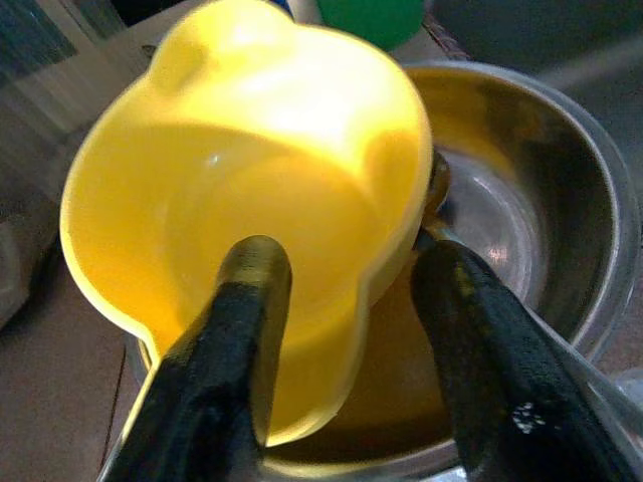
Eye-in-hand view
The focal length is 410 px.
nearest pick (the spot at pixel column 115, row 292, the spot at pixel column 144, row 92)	spot at pixel column 115, row 292
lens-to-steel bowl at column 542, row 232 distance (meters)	0.137
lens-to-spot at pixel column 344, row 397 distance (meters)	0.086
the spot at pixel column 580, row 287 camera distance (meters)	0.111
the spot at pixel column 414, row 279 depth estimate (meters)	0.100
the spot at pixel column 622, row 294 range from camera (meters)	0.101
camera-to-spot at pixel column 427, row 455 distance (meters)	0.087
